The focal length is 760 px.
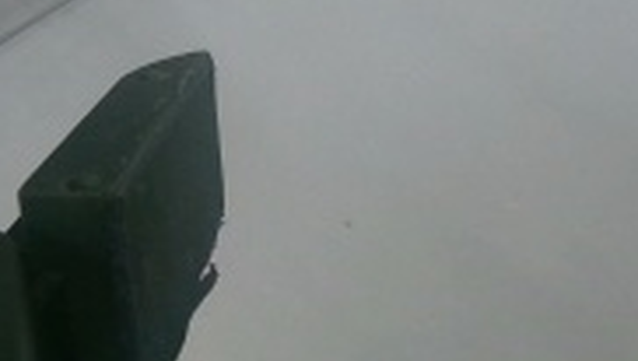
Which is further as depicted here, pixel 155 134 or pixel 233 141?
pixel 233 141

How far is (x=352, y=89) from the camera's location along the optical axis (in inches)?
9.22

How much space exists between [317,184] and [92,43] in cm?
9.7

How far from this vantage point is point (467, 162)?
0.21 m

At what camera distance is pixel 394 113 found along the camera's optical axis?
227 millimetres

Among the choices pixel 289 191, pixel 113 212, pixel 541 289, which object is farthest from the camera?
pixel 289 191

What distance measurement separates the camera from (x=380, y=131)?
224mm

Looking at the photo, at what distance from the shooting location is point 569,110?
0.720ft

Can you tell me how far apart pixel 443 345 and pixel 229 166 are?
0.08m

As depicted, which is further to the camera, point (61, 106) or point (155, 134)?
point (61, 106)

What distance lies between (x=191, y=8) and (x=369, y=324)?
13.0cm

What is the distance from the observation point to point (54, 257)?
0.247 ft

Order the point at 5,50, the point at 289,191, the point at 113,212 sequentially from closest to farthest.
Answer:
the point at 113,212
the point at 289,191
the point at 5,50

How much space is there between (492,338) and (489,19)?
10.8 cm

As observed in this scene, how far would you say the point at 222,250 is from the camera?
0.21 meters

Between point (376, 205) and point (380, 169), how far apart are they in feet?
0.04

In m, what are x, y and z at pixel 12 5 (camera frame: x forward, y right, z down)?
(0.263, -0.103, -0.060)

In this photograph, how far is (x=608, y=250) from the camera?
0.19 meters

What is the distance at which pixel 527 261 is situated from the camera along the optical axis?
19.6cm

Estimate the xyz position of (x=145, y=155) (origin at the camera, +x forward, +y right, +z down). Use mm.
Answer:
(80, -17, -3)

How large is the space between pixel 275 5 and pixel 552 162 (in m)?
0.11

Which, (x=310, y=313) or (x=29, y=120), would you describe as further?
(x=29, y=120)

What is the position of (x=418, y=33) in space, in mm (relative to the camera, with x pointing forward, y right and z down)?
(244, 33, -48)
